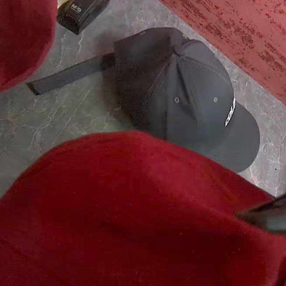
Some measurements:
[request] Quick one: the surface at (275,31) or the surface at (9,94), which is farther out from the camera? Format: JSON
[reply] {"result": "surface at (275,31)"}
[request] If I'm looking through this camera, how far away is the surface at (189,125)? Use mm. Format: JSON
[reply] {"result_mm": 401}
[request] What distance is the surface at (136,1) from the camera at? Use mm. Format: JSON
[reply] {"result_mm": 587}
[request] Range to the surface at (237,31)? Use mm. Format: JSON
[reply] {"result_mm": 619}
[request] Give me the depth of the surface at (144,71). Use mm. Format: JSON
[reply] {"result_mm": 423}
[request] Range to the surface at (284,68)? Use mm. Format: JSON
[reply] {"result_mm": 608}
